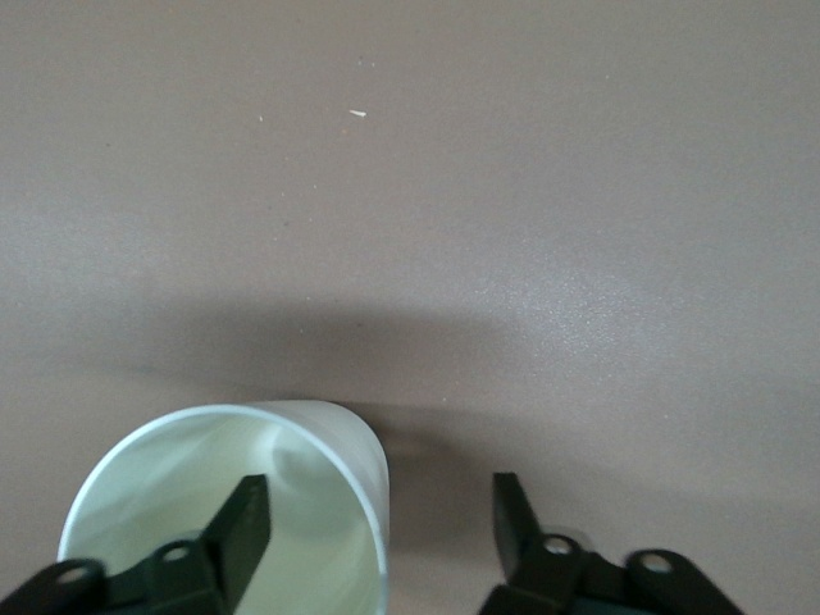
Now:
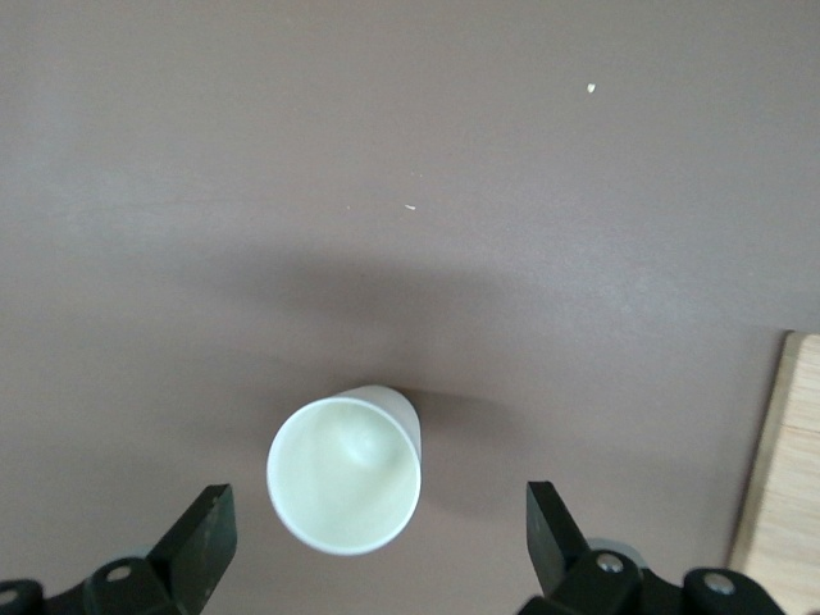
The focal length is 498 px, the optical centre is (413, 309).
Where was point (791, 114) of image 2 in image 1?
out of view
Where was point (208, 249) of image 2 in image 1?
[36, 195]
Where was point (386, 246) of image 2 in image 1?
[319, 173]
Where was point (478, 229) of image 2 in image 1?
[464, 139]
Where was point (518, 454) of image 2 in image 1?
[550, 500]
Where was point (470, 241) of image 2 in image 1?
[452, 158]
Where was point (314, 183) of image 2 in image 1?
[205, 84]
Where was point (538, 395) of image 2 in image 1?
[577, 398]
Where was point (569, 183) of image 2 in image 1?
[600, 62]
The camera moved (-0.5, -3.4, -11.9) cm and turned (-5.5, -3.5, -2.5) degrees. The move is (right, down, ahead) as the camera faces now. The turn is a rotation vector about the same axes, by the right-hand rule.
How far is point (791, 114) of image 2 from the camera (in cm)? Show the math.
Match in image 1: out of view, so can't triangulate
Depth by eye ~ 27.4 cm
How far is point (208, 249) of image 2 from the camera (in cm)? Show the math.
Match in image 1: (36, 195)
Lens distortion: small
Corrected for the turn = (36, 195) rotated by (5.5, 3.5, 2.5) degrees = (78, 134)
Shift in x = 78 - 208 = -130 px
Pixels from centre = 78 - 413 = -335 px
Depth = (focal length * move right - pixels from centre * move ahead) / shift = (498 * (-0.5) - (-335) * (-11.9)) / (-130) = (-249 - 3986.5) / (-130) = -4235.5 / (-130) = 32.6 cm
